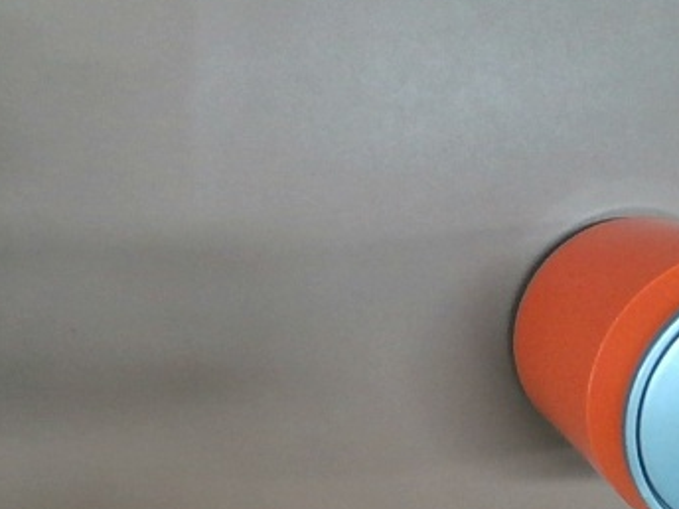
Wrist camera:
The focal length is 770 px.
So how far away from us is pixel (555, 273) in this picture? approx. 55.5 centimetres
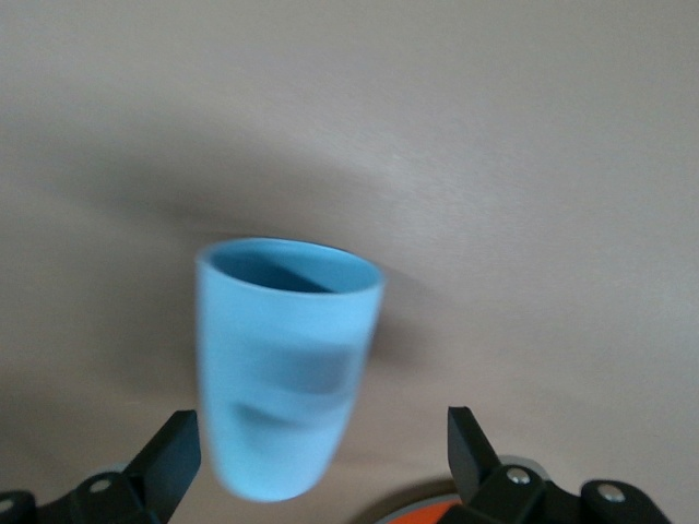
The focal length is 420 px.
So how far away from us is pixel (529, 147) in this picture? approx. 20.8 centimetres
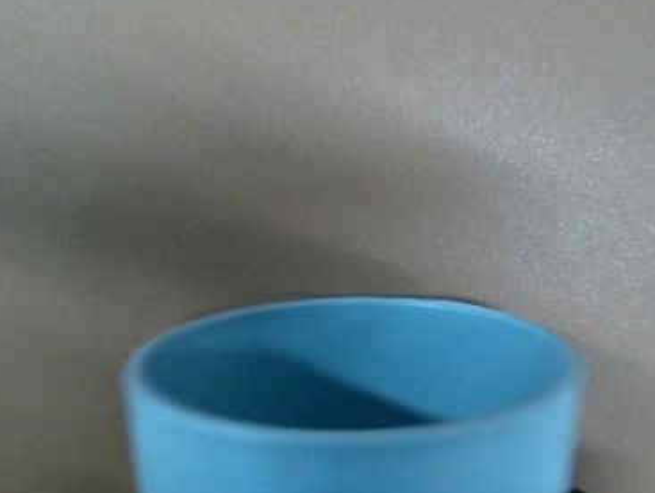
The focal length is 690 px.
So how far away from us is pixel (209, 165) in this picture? approx. 16.3 centimetres
